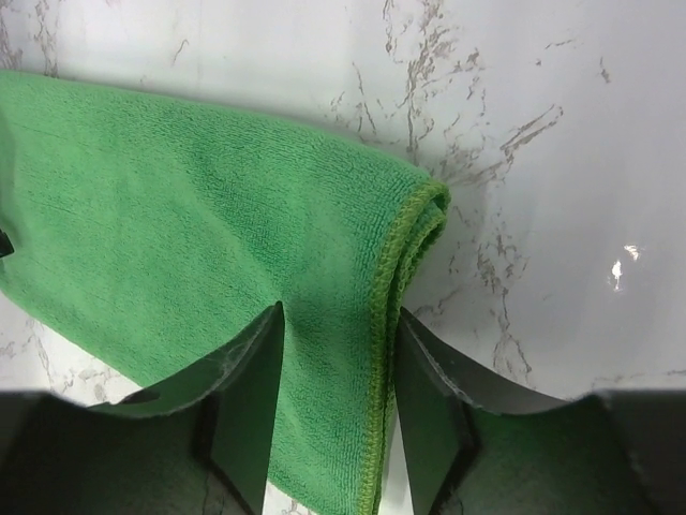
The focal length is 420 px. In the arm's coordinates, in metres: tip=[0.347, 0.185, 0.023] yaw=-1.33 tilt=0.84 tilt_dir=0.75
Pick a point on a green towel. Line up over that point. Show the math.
Green towel: pixel (161, 217)
Spot straight below the gripper: (335, 317)
Offset right in the picture ~ -0.083 m
Offset up in the picture ~ 0.034 m
Picture right, in the arm's axes = (cos(yaw), sin(yaw)) = (cos(-1.33), sin(-1.33)) = (0.238, -0.971)
Picture up, in the arm's axes = (-sin(yaw), cos(yaw)) = (0.971, 0.238)
Move = offset right * picture right + offset up * picture up = -0.083 * (0.238, -0.971) + 0.034 * (0.971, 0.238) = (0.013, 0.089) m
Goal = tip + move = (0.347, 0.185) + (0.013, 0.089) = (0.360, 0.274) m
Distance to move = sqrt(0.013**2 + 0.089**2) = 0.090 m
Lined up to begin with (within 0.02 m)? 0.090 >= 0.02, so no
